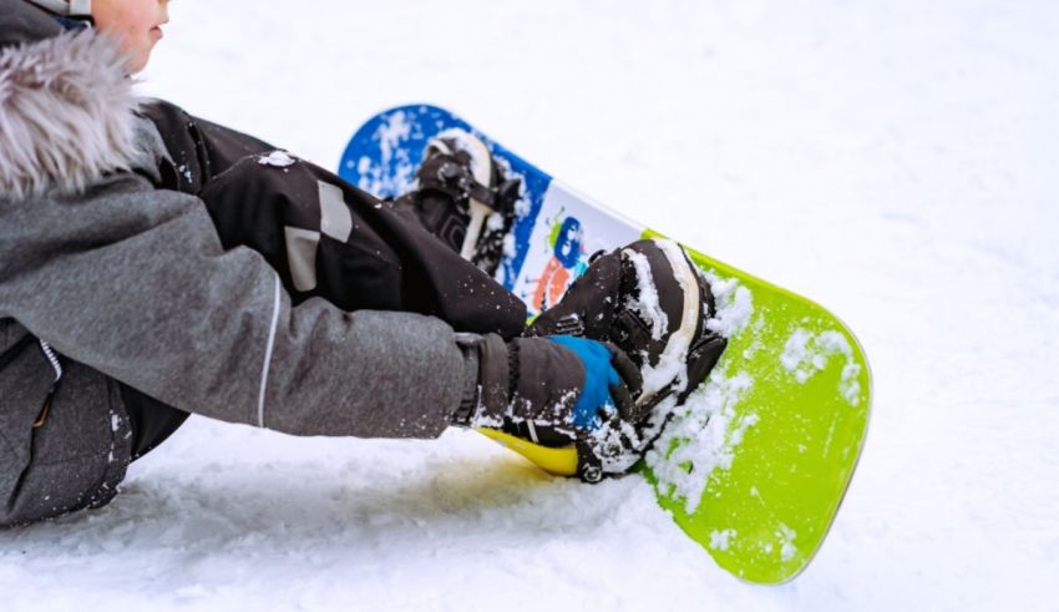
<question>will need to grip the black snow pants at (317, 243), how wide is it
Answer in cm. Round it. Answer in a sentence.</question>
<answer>The true width of the black snow pants at (317, 243) is 31cm.</answer>
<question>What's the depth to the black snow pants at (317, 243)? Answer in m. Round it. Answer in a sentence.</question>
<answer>Looking through the camera, the black snow pants at (317, 243) is about 1.14m away.</answer>
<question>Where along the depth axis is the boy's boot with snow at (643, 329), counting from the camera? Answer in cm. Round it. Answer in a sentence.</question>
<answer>From the lens, the boy's boot with snow at (643, 329) is about 126cm away.</answer>
